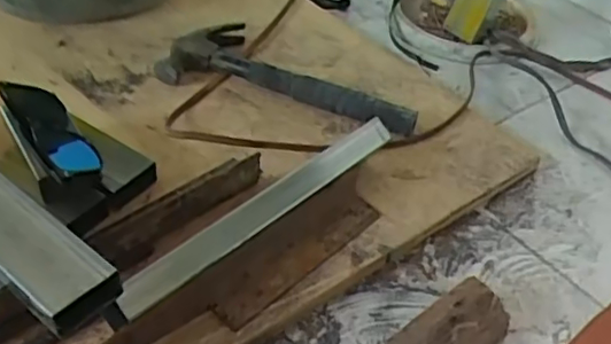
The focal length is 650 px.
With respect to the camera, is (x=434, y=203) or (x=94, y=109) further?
(x=94, y=109)

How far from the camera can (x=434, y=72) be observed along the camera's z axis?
81.9 cm

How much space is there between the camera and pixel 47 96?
0.592m

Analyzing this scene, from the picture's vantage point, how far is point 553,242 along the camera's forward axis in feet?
2.018

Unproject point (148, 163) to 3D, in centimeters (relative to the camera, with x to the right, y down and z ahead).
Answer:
(-14.3, -0.8, 59.1)

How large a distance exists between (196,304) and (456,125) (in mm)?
355

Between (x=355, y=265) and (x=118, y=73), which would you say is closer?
(x=355, y=265)

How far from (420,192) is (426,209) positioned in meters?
0.026

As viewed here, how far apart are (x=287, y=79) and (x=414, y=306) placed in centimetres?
28.9

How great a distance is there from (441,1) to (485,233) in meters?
0.455

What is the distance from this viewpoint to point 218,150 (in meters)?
0.636

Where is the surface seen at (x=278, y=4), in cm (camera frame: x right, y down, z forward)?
(-3.6, -22.5, 86.9)

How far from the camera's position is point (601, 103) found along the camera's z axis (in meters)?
0.787

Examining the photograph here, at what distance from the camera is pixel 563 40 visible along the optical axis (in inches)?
35.24

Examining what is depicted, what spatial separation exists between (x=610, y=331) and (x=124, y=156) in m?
0.439

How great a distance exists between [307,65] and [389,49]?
0.432 ft

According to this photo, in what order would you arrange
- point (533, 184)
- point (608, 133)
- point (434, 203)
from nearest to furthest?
point (434, 203)
point (533, 184)
point (608, 133)

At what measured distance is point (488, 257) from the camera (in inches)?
23.37

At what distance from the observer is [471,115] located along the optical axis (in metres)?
0.723

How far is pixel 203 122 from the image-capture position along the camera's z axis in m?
0.673

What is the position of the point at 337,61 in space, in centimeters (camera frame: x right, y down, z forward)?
(3.8, -13.5, 78.8)

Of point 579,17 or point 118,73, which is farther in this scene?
point 579,17

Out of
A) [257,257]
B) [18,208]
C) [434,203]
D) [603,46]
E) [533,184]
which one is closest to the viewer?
[18,208]
